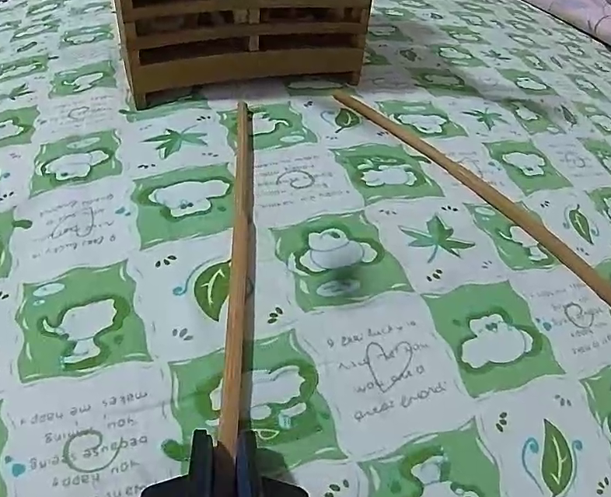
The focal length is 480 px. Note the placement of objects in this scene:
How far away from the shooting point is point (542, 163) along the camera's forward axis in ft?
0.83

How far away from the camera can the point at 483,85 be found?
12.59 inches

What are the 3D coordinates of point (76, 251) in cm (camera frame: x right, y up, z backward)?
(-8.4, 0.1, -16.2)

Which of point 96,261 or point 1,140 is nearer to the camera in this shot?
point 96,261

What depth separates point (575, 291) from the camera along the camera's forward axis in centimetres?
18.4

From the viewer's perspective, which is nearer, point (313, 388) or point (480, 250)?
point (313, 388)

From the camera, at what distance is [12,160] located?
202mm

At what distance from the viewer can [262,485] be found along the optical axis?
88mm

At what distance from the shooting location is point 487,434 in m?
0.13

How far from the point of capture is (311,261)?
174 mm

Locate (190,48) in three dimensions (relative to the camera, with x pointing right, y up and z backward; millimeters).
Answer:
(-58, 111, -241)

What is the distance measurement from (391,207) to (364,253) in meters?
0.03

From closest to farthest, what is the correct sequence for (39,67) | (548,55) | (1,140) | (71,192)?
(71,192) → (1,140) → (39,67) → (548,55)

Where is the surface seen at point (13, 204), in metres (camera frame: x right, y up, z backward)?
(-0.124, 0.023, -0.178)

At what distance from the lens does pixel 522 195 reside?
0.747 feet

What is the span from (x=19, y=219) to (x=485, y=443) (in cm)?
19.3

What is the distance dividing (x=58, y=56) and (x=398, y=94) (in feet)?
0.77

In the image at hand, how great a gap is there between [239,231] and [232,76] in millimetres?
122

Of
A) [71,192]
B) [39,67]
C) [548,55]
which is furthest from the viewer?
[548,55]

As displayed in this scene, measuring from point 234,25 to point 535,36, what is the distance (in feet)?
1.31

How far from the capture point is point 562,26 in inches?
21.43

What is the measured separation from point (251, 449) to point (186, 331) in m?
0.05
